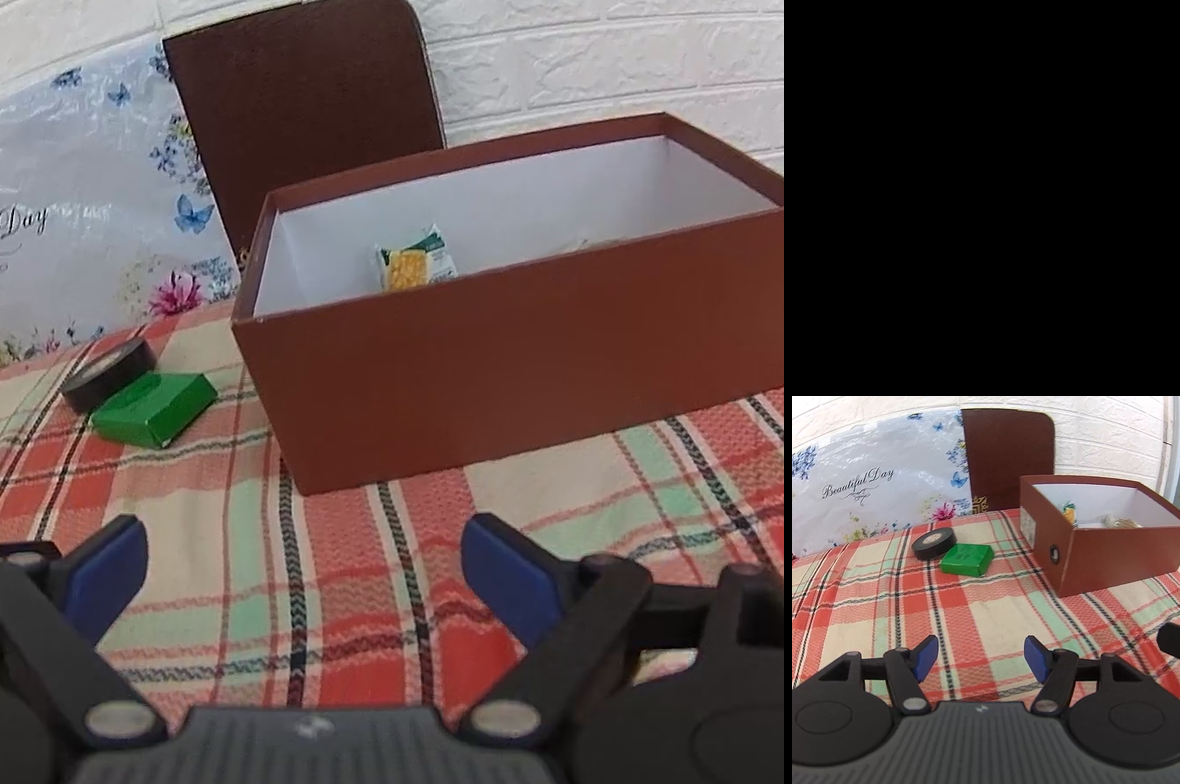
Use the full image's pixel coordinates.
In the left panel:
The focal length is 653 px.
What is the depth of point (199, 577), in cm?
27.6
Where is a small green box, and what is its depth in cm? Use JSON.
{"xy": [154, 407], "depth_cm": 38.0}
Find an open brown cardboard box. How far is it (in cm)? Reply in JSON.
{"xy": [540, 367], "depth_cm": 26.4}
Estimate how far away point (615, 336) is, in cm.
25.3
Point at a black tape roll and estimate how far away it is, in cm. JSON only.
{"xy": [108, 374], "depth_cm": 42.0}
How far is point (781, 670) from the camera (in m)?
0.05
